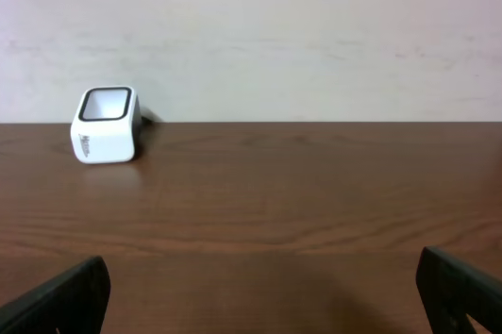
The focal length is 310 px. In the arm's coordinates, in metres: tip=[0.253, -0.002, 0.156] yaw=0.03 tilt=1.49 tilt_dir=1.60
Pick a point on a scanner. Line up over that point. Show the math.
Scanner: pixel (105, 125)
Where the gripper would land: below the image
Gap right in the image ≈ -0.227 m
Gap up in the image ≈ 0.355 m
Image right, in the arm's axes = (cos(yaw), sin(yaw)) = (cos(0.03), sin(0.03)) = (1.000, 0.030)
Image up, in the arm's axes = (-sin(yaw), cos(yaw)) = (-0.030, 1.000)
Move = gap right × image right + gap up × image up = -0.227 × (1.000, 0.030) + 0.355 × (-0.030, 1.000) = (-0.238, 0.348) m
Goal = tip + move = (0.253, -0.002) + (-0.238, 0.348) = (0.015, 0.346) m
Length of the move = √((-0.238)² + 0.348²) = 0.422 m
Lined up before the move (within 0.02 m)? 0.422 ≥ 0.02, so no
